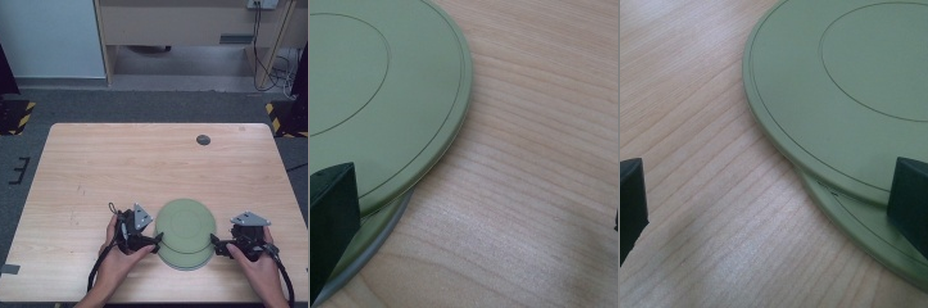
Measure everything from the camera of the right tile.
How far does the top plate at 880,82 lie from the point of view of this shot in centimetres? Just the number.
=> 12.2
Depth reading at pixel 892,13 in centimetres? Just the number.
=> 15.4
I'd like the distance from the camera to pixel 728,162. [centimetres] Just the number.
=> 12.8
